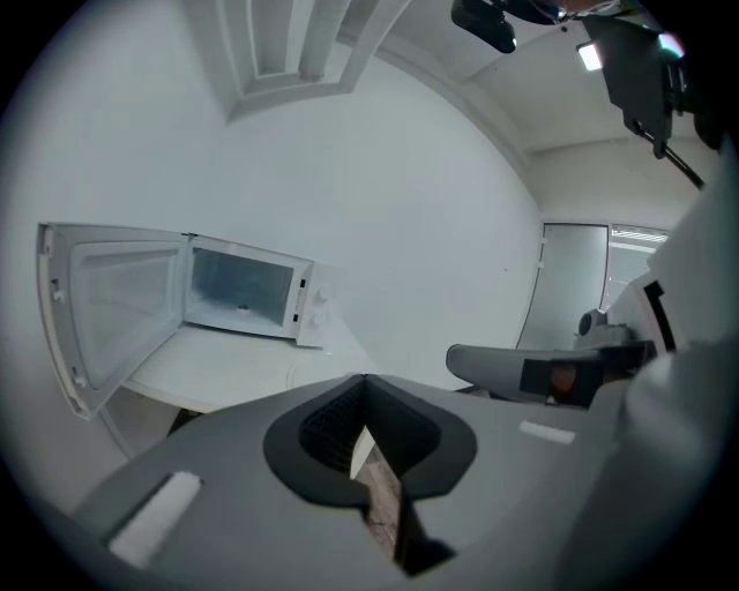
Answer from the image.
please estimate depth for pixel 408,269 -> 38.6 in
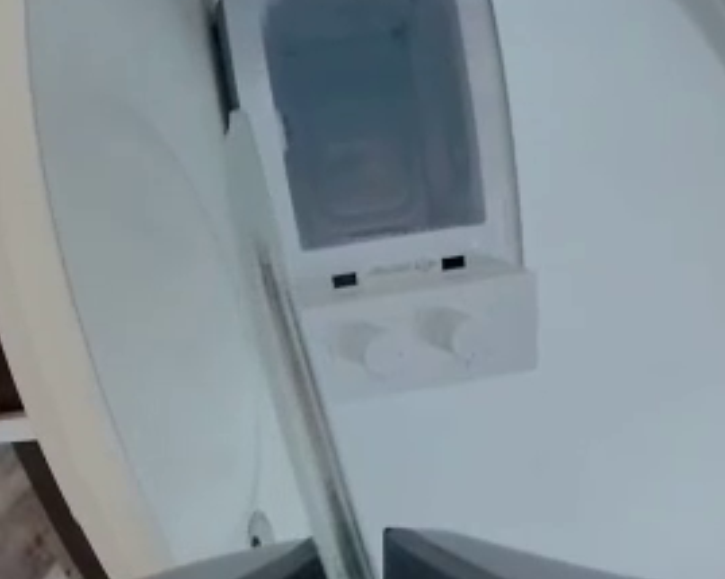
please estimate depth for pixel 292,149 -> 14.3 in
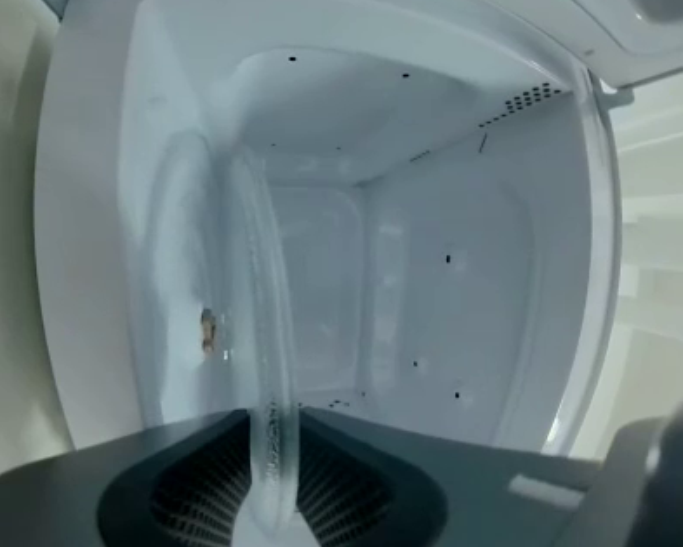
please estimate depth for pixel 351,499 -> 2.5 in
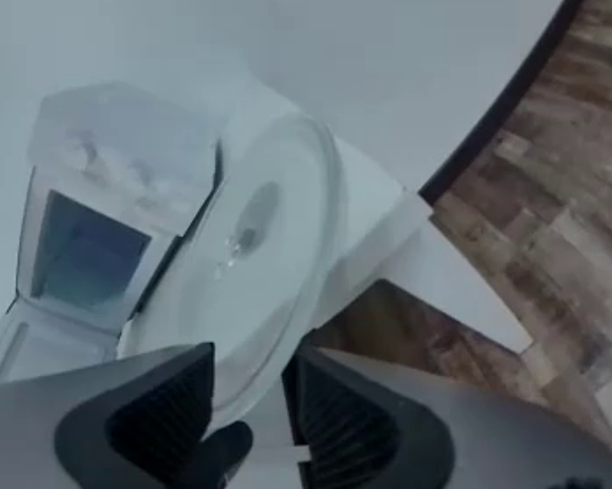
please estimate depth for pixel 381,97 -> 25.8 in
